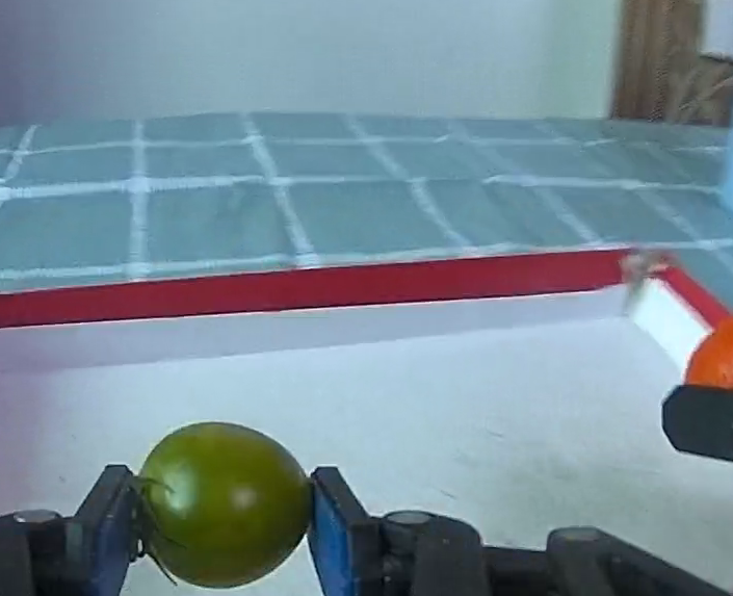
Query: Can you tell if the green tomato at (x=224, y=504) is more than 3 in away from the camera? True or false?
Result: true
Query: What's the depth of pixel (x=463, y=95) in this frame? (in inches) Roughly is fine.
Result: Roughly 45 in.
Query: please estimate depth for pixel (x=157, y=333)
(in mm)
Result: The camera is 303 mm from pixel (x=157, y=333).
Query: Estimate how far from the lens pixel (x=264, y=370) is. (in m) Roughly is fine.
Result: 0.31 m, roughly.
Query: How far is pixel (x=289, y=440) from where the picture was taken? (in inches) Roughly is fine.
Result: Maybe 11 in.
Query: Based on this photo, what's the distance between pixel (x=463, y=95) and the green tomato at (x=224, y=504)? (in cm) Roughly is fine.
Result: Roughly 108 cm in a straight line.
